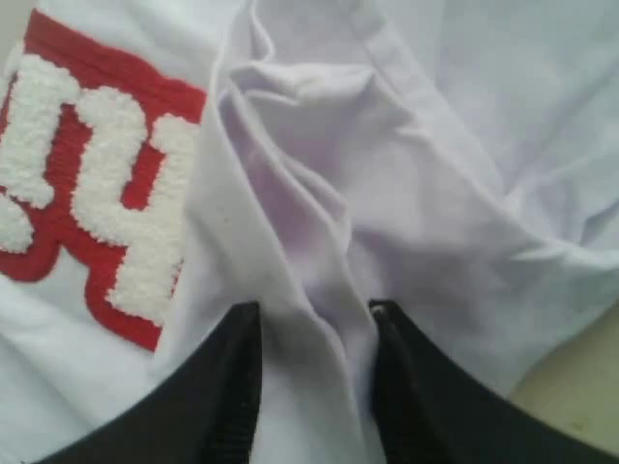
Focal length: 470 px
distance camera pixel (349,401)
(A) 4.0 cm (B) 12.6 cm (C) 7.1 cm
(B) 12.6 cm
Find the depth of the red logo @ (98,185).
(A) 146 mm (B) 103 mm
(A) 146 mm
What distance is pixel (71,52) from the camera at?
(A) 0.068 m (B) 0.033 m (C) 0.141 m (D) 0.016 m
(C) 0.141 m
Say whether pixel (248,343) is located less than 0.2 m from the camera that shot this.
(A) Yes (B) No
(A) Yes
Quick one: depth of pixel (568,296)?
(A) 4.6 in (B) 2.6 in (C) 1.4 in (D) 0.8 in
(A) 4.6 in
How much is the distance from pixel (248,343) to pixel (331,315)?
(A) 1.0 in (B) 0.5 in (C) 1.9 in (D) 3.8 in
(A) 1.0 in
